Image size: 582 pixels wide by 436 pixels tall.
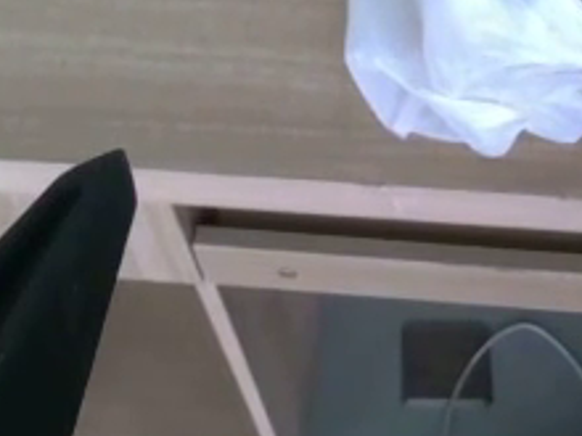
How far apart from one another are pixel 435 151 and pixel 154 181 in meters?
0.136

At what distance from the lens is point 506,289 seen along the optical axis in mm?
519

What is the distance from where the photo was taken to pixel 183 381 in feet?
3.258

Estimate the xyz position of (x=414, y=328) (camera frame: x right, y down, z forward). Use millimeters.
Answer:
(160, 143, 1117)

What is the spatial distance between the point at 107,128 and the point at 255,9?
0.347 ft

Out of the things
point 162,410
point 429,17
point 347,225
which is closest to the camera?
point 429,17

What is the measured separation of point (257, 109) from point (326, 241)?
102 mm

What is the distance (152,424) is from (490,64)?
2.359ft

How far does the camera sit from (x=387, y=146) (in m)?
0.422

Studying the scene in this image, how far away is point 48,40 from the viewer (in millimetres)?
479

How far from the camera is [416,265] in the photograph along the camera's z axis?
50.1cm

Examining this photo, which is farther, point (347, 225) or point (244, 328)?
point (244, 328)

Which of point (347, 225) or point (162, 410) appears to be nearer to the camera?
point (347, 225)

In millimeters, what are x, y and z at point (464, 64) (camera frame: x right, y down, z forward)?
(72, -63, 356)

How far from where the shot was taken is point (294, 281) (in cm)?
53.5

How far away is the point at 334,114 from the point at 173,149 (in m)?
0.080

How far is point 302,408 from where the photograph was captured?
101.7 cm

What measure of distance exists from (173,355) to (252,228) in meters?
0.529

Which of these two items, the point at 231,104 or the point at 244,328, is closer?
the point at 231,104

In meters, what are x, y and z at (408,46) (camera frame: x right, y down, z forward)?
(0.052, -0.075, 0.379)

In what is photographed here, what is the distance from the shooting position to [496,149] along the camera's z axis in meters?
0.399

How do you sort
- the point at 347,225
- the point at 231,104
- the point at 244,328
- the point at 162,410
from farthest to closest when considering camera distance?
the point at 162,410, the point at 244,328, the point at 347,225, the point at 231,104

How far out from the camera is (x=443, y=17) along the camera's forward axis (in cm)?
35.1
